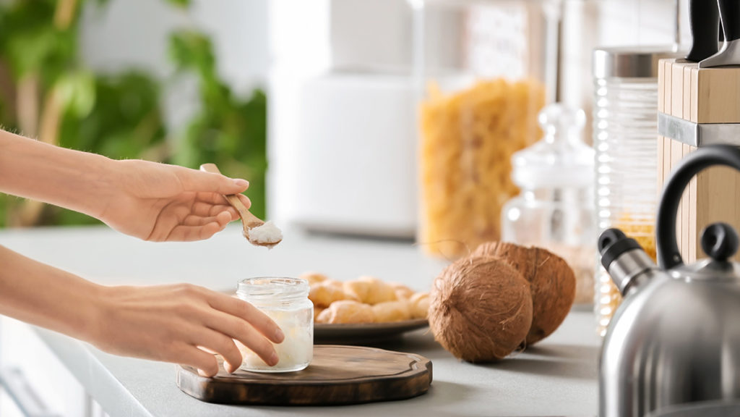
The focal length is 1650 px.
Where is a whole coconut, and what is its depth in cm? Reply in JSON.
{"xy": [480, 308], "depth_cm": 155.3}
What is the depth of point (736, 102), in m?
1.450
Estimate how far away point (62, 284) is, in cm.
141.0
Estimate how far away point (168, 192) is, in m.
1.612
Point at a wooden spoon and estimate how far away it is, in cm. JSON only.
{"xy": [242, 211], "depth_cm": 159.4}
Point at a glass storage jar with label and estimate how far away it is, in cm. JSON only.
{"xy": [557, 196], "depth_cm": 202.4}
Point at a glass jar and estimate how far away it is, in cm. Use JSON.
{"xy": [624, 154], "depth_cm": 171.2}
